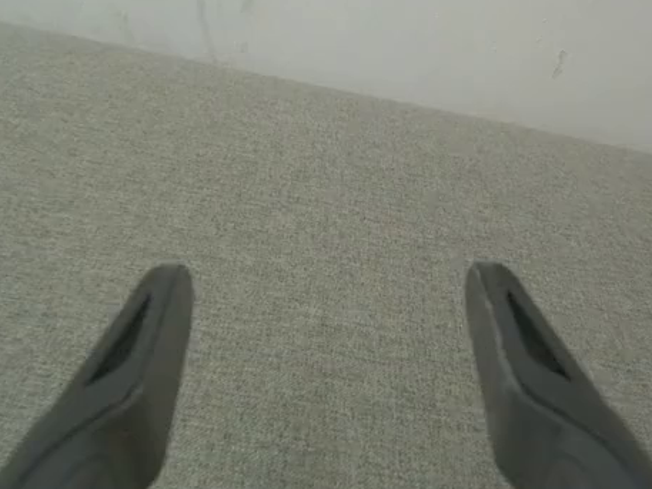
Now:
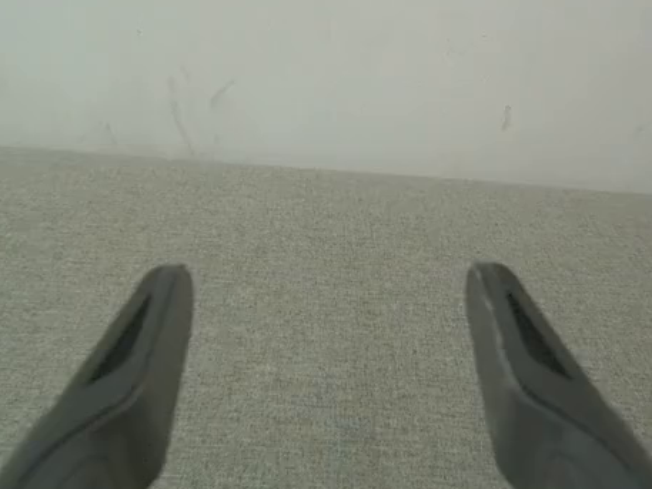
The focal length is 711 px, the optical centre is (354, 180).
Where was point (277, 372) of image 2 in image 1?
[322, 316]
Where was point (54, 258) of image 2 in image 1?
[68, 154]
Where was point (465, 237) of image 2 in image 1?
[525, 187]
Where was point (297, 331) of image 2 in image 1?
[344, 270]
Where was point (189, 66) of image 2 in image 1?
out of view
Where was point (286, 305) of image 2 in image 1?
[330, 239]
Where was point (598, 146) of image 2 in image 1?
[648, 107]
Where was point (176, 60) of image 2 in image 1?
out of view
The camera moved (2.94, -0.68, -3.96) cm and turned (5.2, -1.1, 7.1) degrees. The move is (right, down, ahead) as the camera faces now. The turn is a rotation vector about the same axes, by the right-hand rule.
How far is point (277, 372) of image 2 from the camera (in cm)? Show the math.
In image 1: (322, 316)
Lens distortion: small
Corrected for the turn = (322, 316) rotated by (-5.2, 1.1, -7.1) degrees = (357, 386)
Parallax in x = 357 - 277 = 80 px
Pixels from centre = 357 - 354 = 3 px
Depth = (focal length · move right - pixels from centre · move ahead) / parallax = (711 · 2.94 - 3 · (-3.96)) / 80 = (2090.34 - (-11.88)) / 80 = 2102.22 / 80 = 26.3 cm
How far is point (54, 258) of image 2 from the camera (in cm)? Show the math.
In image 1: (68, 154)
Lens distortion: small
Corrected for the turn = (68, 154) rotated by (-5.2, 1.1, -7.1) degrees = (86, 253)
Parallax in x = 86 - 54 = 32 px
Pixels from centre = 86 - 354 = -268 px
Depth = (focal length · move right - pixels from centre · move ahead) / parallax = (711 · 2.94 - (-268) · (-3.96)) / 32 = (2090.34 - 1061.28) / 32 = 1029.06 / 32 = 32.2 cm
